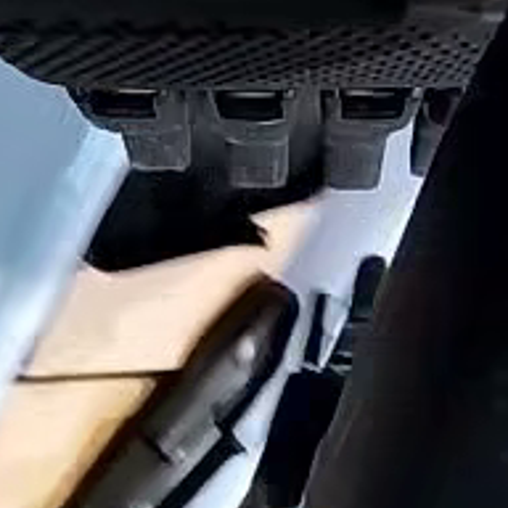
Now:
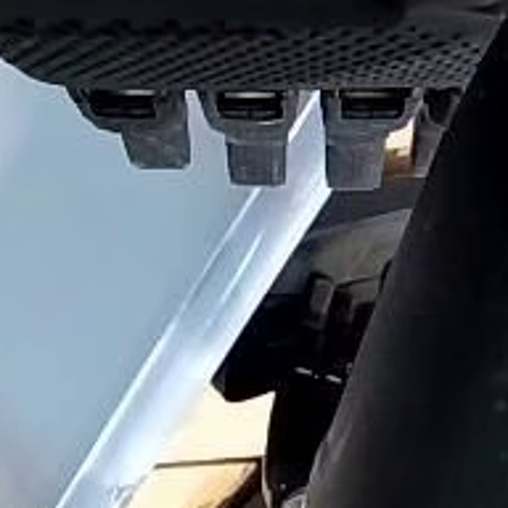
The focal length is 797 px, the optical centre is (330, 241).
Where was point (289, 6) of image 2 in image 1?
on the gripper
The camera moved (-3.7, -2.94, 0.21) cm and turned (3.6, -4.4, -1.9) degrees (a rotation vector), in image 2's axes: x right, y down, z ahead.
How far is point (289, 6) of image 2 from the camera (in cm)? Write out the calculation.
Match in image 1: it moves with the camera, so can't triangulate
Depth by eye ≈ 6.5 cm
